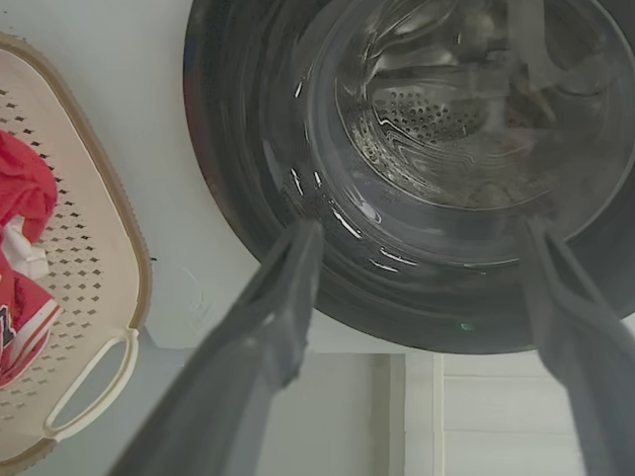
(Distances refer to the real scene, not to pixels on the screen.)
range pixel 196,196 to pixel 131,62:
15 centimeters.
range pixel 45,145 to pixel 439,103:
36 centimeters.
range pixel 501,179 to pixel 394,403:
168 centimeters.
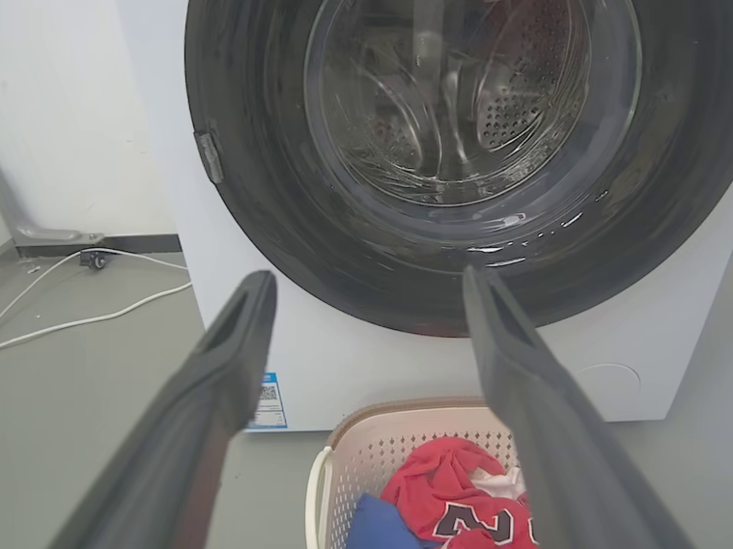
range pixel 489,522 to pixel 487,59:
47 centimeters.
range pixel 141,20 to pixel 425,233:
33 centimeters.
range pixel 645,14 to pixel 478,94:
16 centimeters.
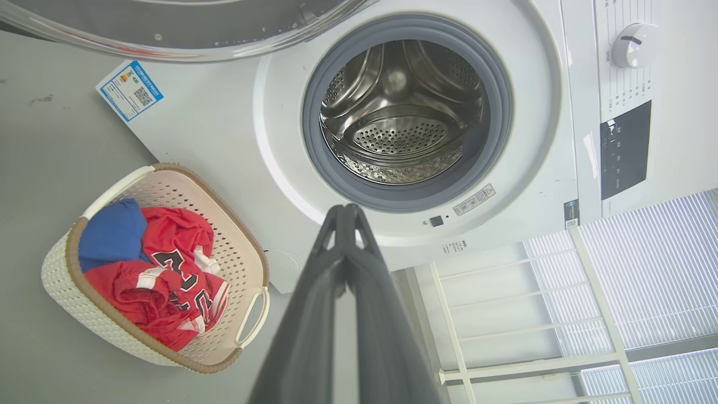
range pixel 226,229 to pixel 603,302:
195 centimeters.
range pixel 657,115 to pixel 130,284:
81 centimeters.
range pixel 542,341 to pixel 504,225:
158 centimeters.
